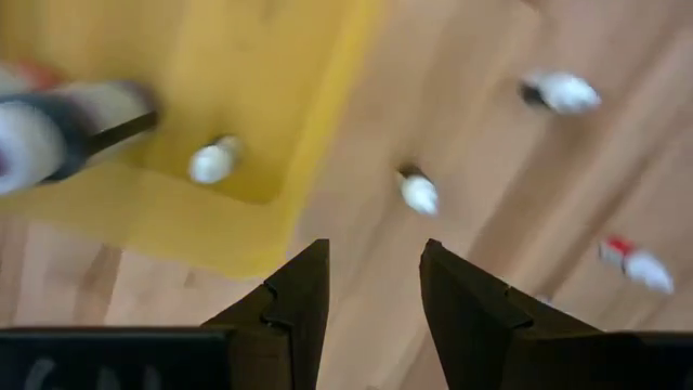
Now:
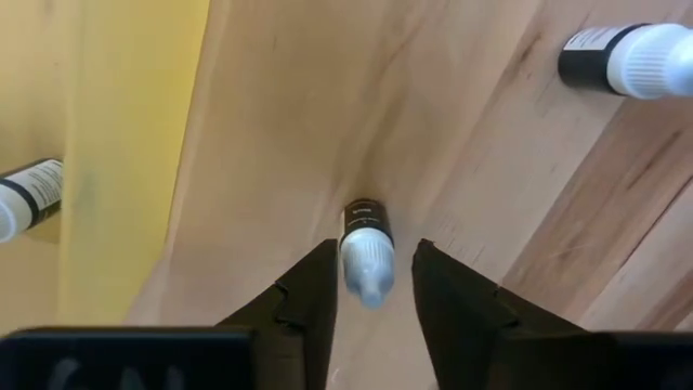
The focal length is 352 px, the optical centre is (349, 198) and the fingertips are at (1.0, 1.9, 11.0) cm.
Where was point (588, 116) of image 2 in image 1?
[536, 120]
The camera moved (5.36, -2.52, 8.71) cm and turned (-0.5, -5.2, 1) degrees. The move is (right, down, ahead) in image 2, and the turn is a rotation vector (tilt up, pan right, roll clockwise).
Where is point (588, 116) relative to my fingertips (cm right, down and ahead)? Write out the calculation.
Same point in image 1: (536, 120)
Lens distortion: small, but the shift is too small to rely on once the turn is undone
Depth by eye ≈ 12.3 cm
Right of the camera ≈ 8.5 cm
Down from the camera ≈ -2.9 cm
From the fingertips = (right, down, depth) − fingertips = (8.5, -2.9, 12.3) − (1.0, 1.9, 11.0) = (7.5, -4.8, 1.3) cm
If I closed now, would that point be between the fingertips? no
